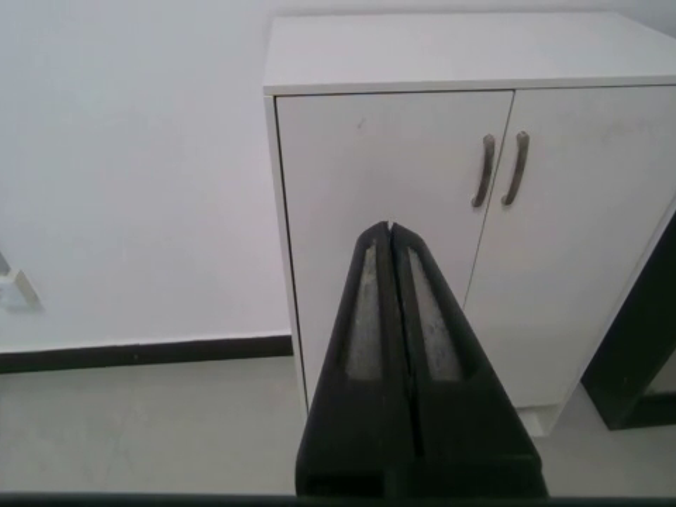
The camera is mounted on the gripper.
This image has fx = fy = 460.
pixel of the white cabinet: x=495, y=210
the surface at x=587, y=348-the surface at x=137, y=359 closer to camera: surface at x=587, y=348
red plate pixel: not in frame
